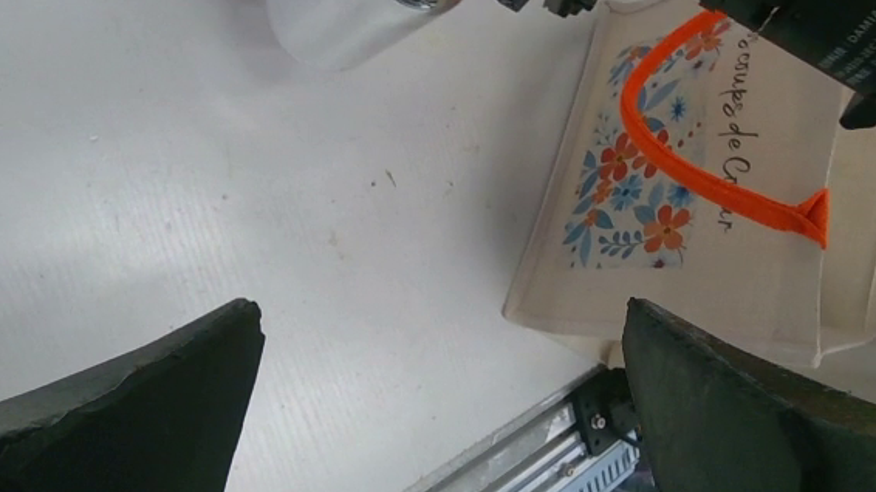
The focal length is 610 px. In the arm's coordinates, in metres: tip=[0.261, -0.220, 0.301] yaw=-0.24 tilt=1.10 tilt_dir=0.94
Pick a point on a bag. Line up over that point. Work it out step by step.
Bag: at (622, 232)
Going straight down, the gripper lands at: (179, 294)
Gap right in the image: about 0.314 m
Gap up in the image: about 0.050 m
Image right, in the arm's axes = (cos(yaw), sin(yaw)) = (cos(-0.24), sin(-0.24)) = (0.971, -0.238)
Image up, in the arm's axes = (-sin(yaw), cos(yaw)) = (0.238, 0.971)
Move = gap right * image right + gap up * image up = 0.314 * (0.971, -0.238) + 0.050 * (0.238, 0.971) = (0.317, -0.026) m
New position = tip + move = (0.261, -0.220) + (0.317, -0.026) = (0.578, -0.246) m
Length of the move = sqrt(0.317^2 + (-0.026)^2) = 0.318 m
Already lined up (within 0.02 m)? 0.318 >= 0.02, so no
